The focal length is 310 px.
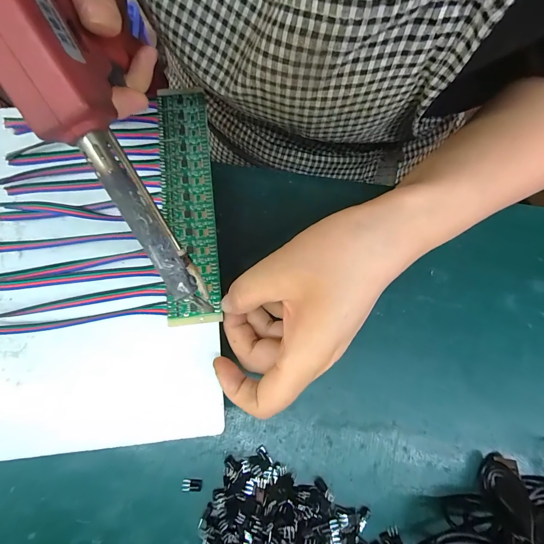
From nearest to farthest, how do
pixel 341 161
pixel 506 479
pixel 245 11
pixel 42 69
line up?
1. pixel 42 69
2. pixel 245 11
3. pixel 506 479
4. pixel 341 161

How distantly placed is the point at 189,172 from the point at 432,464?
25.0 cm

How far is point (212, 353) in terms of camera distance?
0.188 meters

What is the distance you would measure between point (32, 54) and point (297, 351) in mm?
156

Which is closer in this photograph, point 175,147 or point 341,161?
point 175,147

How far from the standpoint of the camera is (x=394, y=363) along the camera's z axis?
0.223 metres

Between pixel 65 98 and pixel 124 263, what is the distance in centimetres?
9.8

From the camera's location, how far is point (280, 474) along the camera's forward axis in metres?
0.199

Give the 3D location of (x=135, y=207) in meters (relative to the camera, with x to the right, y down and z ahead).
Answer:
(-0.061, -0.029, 0.141)

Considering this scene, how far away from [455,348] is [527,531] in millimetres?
102

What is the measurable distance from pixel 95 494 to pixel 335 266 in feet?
0.673

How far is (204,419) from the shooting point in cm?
17.7

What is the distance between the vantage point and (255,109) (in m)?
0.199

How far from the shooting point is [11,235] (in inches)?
7.69

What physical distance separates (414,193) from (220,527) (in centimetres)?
21.8

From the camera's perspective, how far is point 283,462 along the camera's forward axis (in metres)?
0.203

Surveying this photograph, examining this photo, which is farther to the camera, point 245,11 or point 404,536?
point 404,536

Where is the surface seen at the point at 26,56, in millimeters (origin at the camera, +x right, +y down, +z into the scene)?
(-89, -78, 114)

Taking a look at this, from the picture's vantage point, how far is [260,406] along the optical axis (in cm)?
15.6

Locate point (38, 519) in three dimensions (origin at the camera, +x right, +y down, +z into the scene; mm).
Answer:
(-144, 153, 193)

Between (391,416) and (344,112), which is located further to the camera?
(391,416)

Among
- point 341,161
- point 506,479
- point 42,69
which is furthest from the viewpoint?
point 341,161

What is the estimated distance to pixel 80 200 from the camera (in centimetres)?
20.4
